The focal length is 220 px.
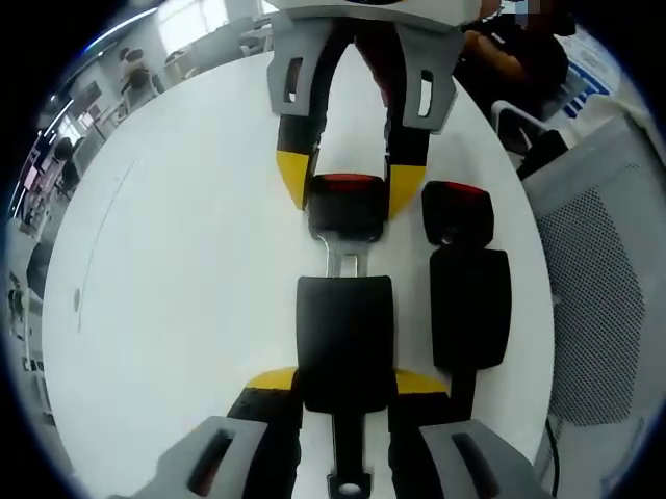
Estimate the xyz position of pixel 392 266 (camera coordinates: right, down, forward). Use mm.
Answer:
(33, 1, 142)

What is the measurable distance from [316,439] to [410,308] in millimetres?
105

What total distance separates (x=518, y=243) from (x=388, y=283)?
0.466 feet

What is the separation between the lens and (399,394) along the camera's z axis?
0.075 meters

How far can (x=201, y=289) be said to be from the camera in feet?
0.451

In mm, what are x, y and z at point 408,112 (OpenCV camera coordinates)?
(35, -81, 93)

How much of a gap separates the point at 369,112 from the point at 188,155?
0.215m

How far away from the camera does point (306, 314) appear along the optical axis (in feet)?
0.338

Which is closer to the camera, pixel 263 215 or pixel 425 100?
pixel 263 215

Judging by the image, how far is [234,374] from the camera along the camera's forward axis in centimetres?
11.9

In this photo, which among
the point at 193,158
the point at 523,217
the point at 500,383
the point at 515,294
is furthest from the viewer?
the point at 193,158

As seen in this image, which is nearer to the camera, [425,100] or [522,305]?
[522,305]

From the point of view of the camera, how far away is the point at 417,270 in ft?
0.464

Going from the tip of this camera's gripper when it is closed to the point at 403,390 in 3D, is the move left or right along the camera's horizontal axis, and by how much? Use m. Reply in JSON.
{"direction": "right", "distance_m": 0.022}

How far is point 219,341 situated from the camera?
4.94 inches

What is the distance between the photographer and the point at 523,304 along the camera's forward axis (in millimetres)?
131

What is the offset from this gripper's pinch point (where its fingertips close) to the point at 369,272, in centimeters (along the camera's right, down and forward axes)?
(1.5, -5.3, 2.6)

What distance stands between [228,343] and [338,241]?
0.100 meters

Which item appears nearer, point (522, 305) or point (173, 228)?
point (522, 305)

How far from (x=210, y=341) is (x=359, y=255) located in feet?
0.389

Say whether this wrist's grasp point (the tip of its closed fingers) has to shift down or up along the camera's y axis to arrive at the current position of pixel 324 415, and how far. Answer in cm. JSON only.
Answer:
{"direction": "down", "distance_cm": 3.4}

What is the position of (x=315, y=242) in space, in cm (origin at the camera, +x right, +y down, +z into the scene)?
(-1.8, -1.5, 14.8)

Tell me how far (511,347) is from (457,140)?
0.209 meters

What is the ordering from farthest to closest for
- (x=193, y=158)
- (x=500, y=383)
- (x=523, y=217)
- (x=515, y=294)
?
(x=193, y=158) > (x=523, y=217) > (x=515, y=294) > (x=500, y=383)

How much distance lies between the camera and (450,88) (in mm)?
76

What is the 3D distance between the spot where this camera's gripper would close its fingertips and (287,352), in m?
0.038

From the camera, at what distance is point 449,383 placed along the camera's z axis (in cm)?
11.7
